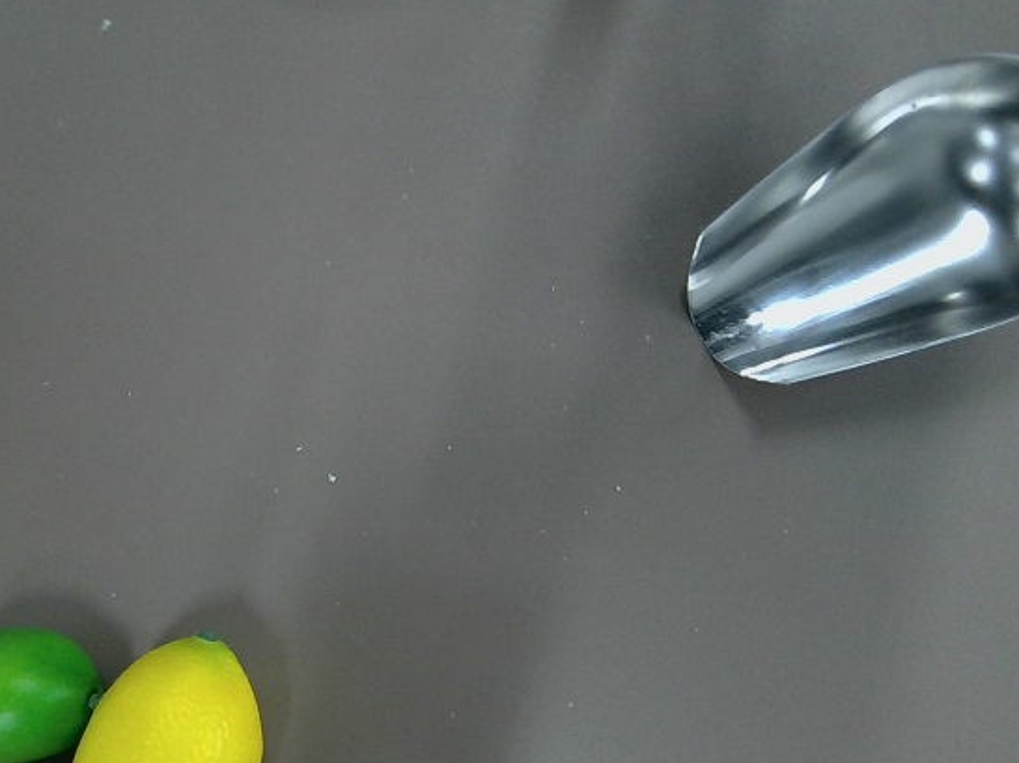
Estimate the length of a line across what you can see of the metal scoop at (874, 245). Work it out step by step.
True size ≈ 9.4 cm
Edge pixels: (836, 120), (907, 354)
Size in pixels = √((907 - 836)² + (354 - 120)²) = 245 px
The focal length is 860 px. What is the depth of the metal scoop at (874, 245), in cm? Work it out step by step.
Distance = focal length × true size / size in pixels = 860 × 9.4 / 245 = 33.0 cm
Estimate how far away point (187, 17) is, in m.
0.407
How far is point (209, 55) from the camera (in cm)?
40.2
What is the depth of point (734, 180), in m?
0.358
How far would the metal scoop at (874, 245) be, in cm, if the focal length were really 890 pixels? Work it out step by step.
Distance = focal length × true size / size in pixels = 890 × 9.4 / 245 = 34.1 cm
